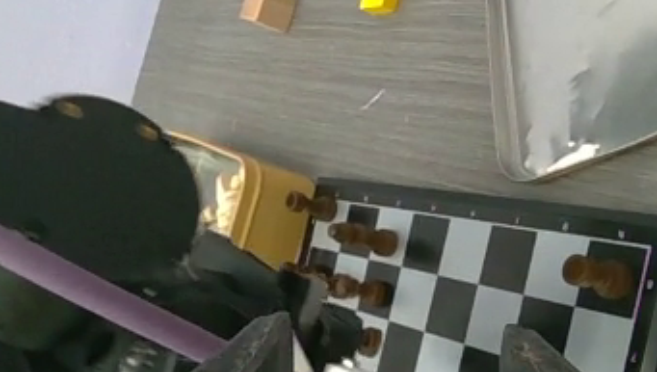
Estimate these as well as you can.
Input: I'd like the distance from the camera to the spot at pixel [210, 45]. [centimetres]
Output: approx. 79.2 centimetres
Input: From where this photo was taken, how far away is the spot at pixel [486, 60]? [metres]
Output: approx. 0.486 metres
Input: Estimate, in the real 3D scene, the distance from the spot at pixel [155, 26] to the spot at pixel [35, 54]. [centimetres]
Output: approx. 13.3 centimetres
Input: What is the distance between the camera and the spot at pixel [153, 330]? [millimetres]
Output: approx. 222 millimetres
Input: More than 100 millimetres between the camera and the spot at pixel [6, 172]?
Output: yes
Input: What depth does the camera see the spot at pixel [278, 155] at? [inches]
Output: approx. 25.5 inches
